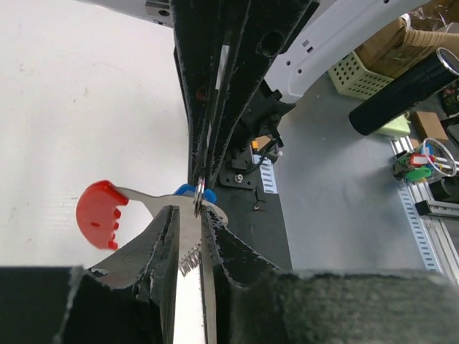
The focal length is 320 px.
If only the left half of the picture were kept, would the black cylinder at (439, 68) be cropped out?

Yes

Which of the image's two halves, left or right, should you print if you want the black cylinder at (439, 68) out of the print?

Left

